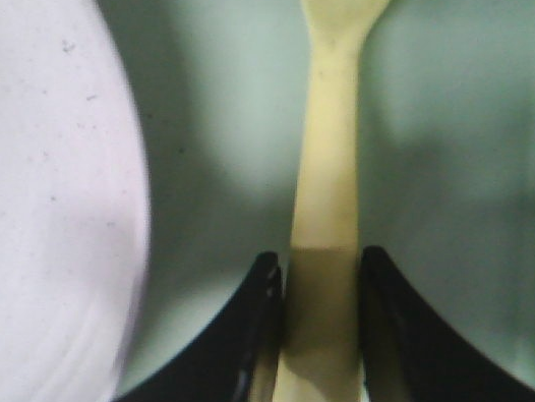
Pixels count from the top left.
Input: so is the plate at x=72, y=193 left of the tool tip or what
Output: Yes
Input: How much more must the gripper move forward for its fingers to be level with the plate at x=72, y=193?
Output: 2 centimetres
